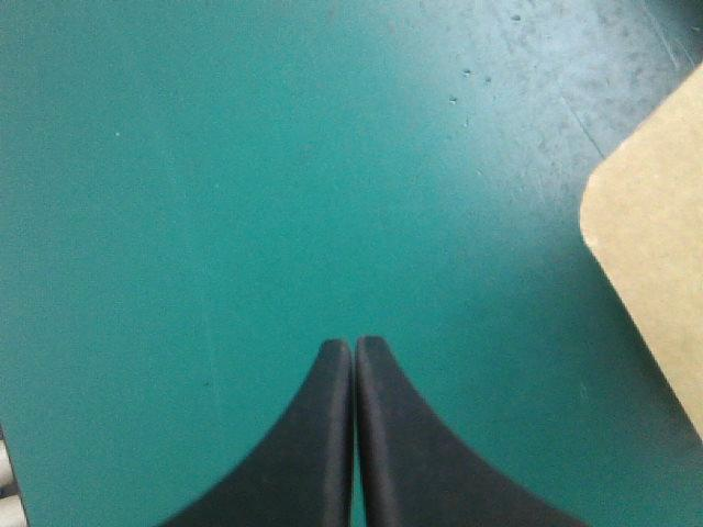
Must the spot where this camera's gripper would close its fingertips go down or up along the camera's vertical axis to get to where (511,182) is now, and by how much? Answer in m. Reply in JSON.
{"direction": "up", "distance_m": 0.055}

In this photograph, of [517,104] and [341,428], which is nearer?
[341,428]

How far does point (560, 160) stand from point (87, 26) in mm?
288

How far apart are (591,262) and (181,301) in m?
0.213

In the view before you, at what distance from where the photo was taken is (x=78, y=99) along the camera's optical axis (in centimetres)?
34.0

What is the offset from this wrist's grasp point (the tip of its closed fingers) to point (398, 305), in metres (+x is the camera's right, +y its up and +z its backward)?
(0.022, -0.002, -0.138)

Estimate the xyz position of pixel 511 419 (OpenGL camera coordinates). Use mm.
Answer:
(71, -80, -238)

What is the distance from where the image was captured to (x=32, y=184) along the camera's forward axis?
35.5 centimetres

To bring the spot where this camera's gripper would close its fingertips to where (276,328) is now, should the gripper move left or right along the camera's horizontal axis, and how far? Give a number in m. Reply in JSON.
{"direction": "left", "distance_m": 0.039}

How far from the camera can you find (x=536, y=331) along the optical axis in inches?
9.22

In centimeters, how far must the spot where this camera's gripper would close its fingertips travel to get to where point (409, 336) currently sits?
14.0

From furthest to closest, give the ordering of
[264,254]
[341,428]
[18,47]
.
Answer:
[18,47] → [264,254] → [341,428]

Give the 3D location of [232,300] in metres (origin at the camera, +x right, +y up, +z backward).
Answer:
(-0.063, -0.035, -0.295)

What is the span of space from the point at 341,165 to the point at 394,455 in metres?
0.208

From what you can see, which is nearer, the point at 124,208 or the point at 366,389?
the point at 366,389

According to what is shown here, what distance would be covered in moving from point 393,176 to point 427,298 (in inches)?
2.37

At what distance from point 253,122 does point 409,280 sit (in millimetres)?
119

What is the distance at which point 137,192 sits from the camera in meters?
0.321

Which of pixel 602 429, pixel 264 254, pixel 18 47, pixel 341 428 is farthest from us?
pixel 18 47

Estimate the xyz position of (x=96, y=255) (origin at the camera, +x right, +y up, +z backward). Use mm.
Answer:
(-153, -11, -333)

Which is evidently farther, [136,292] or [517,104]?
[136,292]

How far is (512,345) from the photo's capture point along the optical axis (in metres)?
0.238

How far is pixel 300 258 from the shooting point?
0.279 metres

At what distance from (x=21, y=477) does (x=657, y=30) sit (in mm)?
437

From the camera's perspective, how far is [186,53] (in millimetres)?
308

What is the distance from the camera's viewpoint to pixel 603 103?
8.86 inches

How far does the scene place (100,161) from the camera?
0.332 meters
